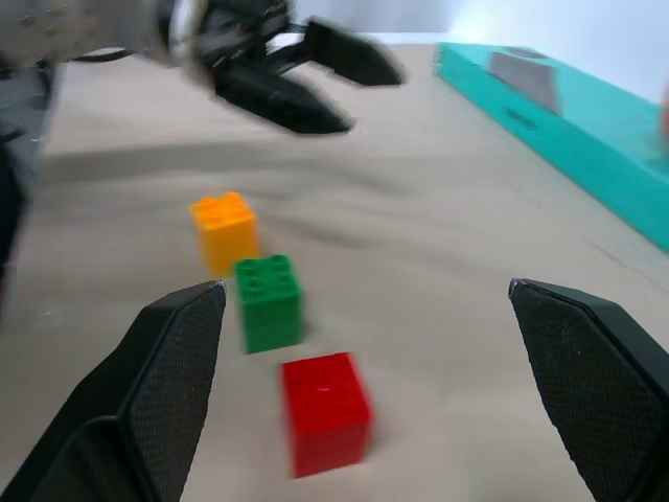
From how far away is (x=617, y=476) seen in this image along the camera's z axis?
2.56 inches

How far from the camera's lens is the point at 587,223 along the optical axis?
0.325 metres

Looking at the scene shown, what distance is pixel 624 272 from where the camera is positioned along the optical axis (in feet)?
0.909

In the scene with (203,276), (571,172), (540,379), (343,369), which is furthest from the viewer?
(571,172)

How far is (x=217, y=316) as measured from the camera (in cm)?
9.6

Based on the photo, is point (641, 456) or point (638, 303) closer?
point (641, 456)

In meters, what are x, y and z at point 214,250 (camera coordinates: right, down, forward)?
(-0.065, 0.000, 0.233)

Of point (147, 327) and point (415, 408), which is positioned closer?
point (147, 327)

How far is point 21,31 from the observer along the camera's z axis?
8.91 inches

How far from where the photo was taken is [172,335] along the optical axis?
2.78 inches

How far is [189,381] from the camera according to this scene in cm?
7.7

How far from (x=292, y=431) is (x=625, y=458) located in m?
0.104

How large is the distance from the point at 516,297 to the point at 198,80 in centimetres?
20.5

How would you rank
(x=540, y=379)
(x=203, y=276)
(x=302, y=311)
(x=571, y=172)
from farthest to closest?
1. (x=571, y=172)
2. (x=203, y=276)
3. (x=302, y=311)
4. (x=540, y=379)

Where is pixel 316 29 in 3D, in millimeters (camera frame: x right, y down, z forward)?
(-10, -143, 267)

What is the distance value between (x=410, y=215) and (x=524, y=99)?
0.810 feet

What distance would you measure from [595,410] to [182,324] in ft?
0.240

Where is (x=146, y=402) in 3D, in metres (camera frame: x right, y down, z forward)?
(-0.027, 0.022, 0.061)

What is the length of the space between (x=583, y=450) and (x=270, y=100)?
0.198 meters

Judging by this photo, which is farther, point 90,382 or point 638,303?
point 638,303

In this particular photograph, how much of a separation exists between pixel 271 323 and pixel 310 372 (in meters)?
0.046

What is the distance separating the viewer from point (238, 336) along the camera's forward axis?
0.702 feet

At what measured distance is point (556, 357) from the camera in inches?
3.23
